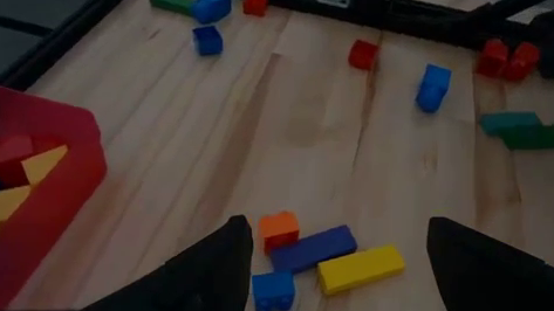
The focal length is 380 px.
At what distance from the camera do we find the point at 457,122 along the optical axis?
0.458 meters

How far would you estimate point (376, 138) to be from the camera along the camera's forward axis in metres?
0.436

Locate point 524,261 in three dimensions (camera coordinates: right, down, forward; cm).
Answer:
(5.1, 2.2, 7.2)

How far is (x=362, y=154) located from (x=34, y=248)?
317mm

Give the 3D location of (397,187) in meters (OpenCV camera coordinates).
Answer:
(0.128, 0.034, 0.392)

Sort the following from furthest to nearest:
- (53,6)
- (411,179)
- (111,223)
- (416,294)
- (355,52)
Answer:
(53,6)
(355,52)
(411,179)
(111,223)
(416,294)

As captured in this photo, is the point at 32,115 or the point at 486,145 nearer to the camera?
the point at 32,115

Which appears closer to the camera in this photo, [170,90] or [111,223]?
[111,223]

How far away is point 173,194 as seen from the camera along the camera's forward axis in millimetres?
380

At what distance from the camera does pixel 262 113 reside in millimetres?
455

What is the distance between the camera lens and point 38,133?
0.386 meters

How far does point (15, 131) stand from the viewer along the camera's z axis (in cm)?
39.0

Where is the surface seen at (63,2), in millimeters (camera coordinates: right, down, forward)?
(-1108, -797, 2104)

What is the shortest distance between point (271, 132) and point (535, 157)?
0.316m

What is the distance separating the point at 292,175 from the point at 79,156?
0.196 m

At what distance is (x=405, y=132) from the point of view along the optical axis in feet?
1.454

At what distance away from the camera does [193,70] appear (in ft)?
1.640

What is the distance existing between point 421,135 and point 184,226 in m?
0.286

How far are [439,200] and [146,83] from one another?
36.9cm

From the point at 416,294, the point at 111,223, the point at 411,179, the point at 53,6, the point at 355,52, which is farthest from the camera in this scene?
the point at 53,6

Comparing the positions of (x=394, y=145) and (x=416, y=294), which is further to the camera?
(x=394, y=145)

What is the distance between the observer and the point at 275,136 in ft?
1.423

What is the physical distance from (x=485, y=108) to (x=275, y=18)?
0.330 metres
